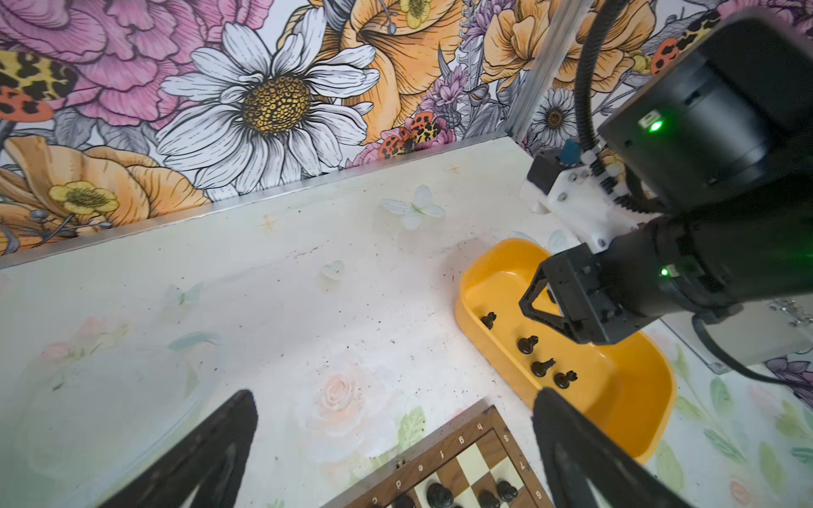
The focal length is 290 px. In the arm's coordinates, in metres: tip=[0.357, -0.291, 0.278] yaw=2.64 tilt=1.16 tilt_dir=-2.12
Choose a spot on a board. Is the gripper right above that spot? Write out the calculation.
Board: at (478, 457)
Spot straight below the gripper: (364, 470)
Offset right in the picture ≈ 0.118 m
Offset up in the picture ≈ 0.009 m
Picture right, in the arm's axes = (cos(yaw), sin(yaw)) = (cos(2.64), sin(2.64)) = (-0.877, 0.481)
Picture up, in the arm's axes = (-sin(yaw), cos(yaw)) = (-0.481, -0.877)
Move = offset right * picture right + offset up * picture up = 0.118 * (-0.877, 0.481) + 0.009 * (-0.481, -0.877) = (-0.108, 0.049) m
Target = tip + move = (0.357, -0.291) + (-0.108, 0.049) = (0.249, -0.242) m
Length of the move = sqrt((-0.108)^2 + 0.049^2) = 0.119 m
Lined up (within 0.02 m)? 0.119 >= 0.02, so no
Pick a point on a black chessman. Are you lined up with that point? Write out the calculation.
Black chessman: at (506, 491)
Spot straight below the gripper: (364, 470)
Offset right in the picture ≈ 0.139 m
Offset up in the picture ≈ -0.017 m
Picture right, in the arm's axes = (cos(yaw), sin(yaw)) = (cos(2.64), sin(2.64)) = (-0.877, 0.481)
Picture up, in the arm's axes = (-sin(yaw), cos(yaw)) = (-0.481, -0.877)
Move = offset right * picture right + offset up * picture up = 0.139 * (-0.877, 0.481) + (-0.017) * (-0.481, -0.877) = (-0.114, 0.082) m
Target = tip + move = (0.357, -0.291) + (-0.114, 0.082) = (0.243, -0.209) m
Length of the move = sqrt((-0.114)^2 + 0.082^2) = 0.140 m
Lined up (within 0.02 m)? 0.140 >= 0.02, so no
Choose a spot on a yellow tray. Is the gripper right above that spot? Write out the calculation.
Yellow tray: at (622, 392)
Spot straight below the gripper: (364, 470)
Offset right in the picture ≈ 0.323 m
Offset up in the picture ≈ 0.074 m
Picture right, in the arm's axes = (cos(yaw), sin(yaw)) = (cos(2.64), sin(2.64)) = (-0.877, 0.481)
Picture up, in the arm's axes = (-sin(yaw), cos(yaw)) = (-0.481, -0.877)
Move = offset right * picture right + offset up * picture up = 0.323 * (-0.877, 0.481) + 0.074 * (-0.481, -0.877) = (-0.319, 0.090) m
Target = tip + move = (0.357, -0.291) + (-0.319, 0.090) = (0.038, -0.201) m
Length of the move = sqrt((-0.319)^2 + 0.090^2) = 0.331 m
Lined up (within 0.02 m)? 0.331 >= 0.02, so no
